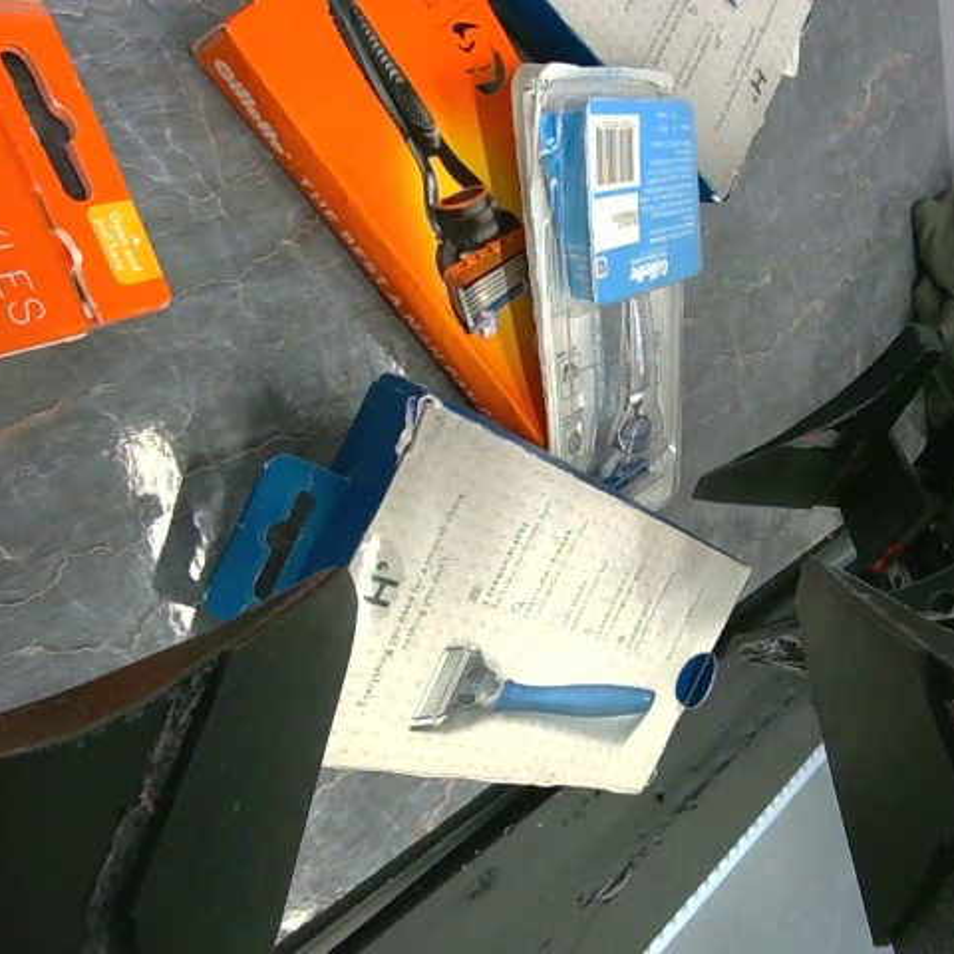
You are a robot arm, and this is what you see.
Suppose the gripper grabbed at its current spot and missed the orange Gillette pack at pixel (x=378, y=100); from the camera's view, was the orange Gillette pack to the left or right of the miss? Left.
If I draw an arrow from the gripper to the orange Gillette pack, does it point right or left? Left.
